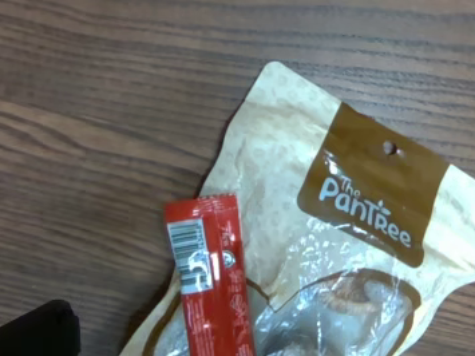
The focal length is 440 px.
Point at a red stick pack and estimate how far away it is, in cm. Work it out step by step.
Position in the image: (202, 220)
Edges: (183, 310), (247, 302)
Span in pixels = sqrt((247 - 183)^2 + (310 - 302)^2) = 64 px
True span ≈ 2.8 cm
Depth = focal length * true span / span in pixels = 440 * 2.8 / 64 = 19.2 cm
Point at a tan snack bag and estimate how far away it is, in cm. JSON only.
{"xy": [372, 222], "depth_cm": 20.7}
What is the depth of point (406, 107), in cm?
23.5
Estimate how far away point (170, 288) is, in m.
0.205
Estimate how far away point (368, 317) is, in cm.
21.3
